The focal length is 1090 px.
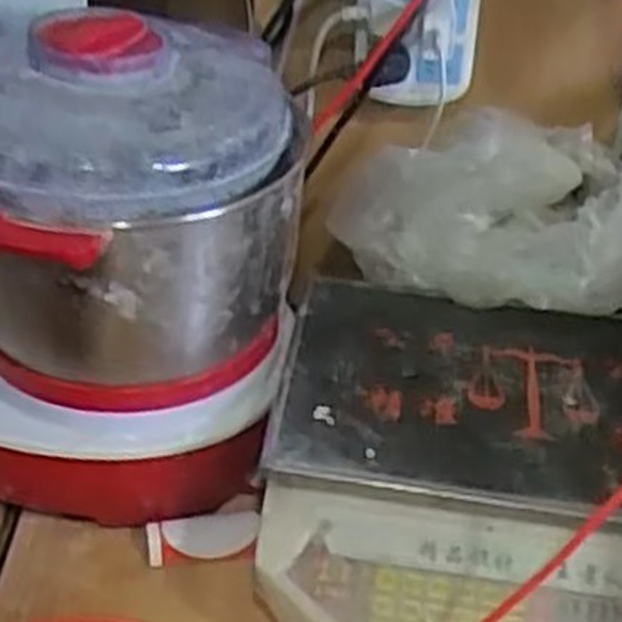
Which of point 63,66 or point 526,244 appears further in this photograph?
point 526,244

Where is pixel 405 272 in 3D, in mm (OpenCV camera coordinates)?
(73, -30, 850)

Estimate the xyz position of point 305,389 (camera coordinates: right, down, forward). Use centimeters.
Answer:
(-0.4, 5.3, 74.0)

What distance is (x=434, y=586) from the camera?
0.648m

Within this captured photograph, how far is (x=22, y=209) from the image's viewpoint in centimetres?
60.6

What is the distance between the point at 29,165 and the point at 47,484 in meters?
0.236

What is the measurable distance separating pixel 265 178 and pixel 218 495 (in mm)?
240

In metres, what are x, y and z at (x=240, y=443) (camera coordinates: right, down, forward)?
(-0.048, 0.090, 0.748)

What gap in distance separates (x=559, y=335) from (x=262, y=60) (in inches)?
11.70

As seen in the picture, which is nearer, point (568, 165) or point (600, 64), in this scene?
point (568, 165)

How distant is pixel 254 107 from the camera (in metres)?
0.661

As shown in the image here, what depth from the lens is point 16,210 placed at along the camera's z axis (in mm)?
607

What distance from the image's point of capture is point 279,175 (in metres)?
0.670

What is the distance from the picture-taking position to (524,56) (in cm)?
96.0

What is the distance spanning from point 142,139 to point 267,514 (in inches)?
9.48

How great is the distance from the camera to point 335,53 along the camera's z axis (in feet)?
2.876

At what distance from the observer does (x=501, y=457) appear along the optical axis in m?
0.705

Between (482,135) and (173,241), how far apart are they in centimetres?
27.2

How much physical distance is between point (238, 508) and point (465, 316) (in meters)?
0.226

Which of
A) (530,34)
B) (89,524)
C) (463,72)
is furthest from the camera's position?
(530,34)

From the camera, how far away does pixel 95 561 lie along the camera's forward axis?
0.756 metres

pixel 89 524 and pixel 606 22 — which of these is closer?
pixel 89 524

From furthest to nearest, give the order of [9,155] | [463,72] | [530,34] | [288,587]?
[530,34], [463,72], [288,587], [9,155]
